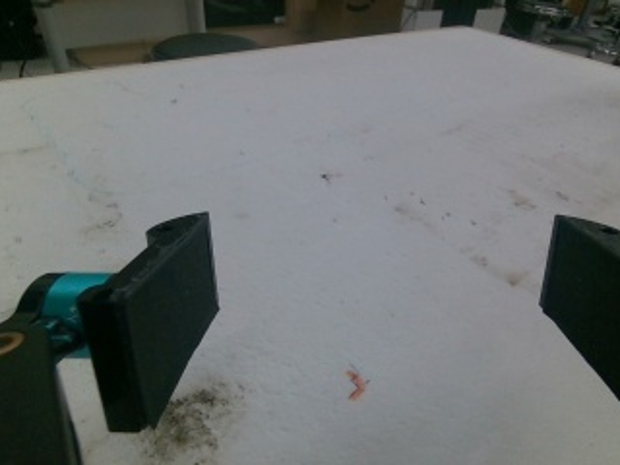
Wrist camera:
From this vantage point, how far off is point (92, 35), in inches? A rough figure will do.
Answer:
64 in
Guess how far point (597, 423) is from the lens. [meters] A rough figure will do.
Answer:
0.13 m
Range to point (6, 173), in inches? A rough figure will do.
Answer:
9 in
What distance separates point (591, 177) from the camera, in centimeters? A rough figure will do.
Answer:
27 cm
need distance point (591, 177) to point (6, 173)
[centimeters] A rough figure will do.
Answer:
36 cm
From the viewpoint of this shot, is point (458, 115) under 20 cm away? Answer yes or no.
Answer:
No
